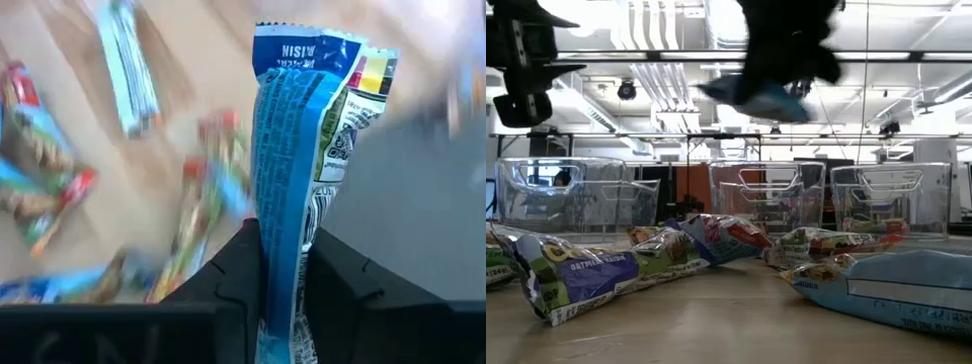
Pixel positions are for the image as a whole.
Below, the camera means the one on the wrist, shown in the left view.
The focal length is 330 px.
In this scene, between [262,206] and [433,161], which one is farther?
[433,161]

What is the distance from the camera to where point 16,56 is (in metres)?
0.317

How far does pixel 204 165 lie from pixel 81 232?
11.1 cm

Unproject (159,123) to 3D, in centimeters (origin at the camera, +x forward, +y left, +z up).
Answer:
(28.1, 7.0, 4.9)

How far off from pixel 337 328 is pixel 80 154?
0.270 meters

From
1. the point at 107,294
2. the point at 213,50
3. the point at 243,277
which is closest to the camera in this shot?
the point at 243,277

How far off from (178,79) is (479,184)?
0.256m

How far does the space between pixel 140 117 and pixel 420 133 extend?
224 mm

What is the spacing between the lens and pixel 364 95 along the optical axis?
0.264 ft

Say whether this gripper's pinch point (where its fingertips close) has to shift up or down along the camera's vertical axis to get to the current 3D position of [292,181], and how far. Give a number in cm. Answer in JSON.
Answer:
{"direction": "up", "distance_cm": 1.8}

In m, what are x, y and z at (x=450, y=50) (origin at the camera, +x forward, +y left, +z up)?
(0.271, -0.176, 0.112)

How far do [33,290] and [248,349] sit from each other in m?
0.230

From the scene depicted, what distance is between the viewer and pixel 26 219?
250mm

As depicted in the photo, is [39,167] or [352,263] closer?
[352,263]

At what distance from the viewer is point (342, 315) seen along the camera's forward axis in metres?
0.065

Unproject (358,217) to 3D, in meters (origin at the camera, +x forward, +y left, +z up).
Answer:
(0.243, -0.086, -0.027)

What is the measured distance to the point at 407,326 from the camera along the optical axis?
0.043 metres

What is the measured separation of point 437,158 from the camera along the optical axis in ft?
0.811

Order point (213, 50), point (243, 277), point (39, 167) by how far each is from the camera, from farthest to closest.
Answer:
1. point (213, 50)
2. point (39, 167)
3. point (243, 277)

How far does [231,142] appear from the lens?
27.0 cm

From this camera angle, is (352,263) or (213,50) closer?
(352,263)

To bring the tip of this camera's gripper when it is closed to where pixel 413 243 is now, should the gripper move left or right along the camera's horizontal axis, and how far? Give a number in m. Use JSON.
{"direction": "right", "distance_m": 0.109}

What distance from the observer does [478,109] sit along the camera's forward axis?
0.801ft

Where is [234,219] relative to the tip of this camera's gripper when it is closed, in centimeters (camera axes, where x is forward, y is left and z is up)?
(14.4, 2.1, -1.0)

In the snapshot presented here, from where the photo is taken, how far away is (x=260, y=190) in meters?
0.083

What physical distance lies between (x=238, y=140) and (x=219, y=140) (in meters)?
0.015

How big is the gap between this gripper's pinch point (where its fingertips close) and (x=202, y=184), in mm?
161
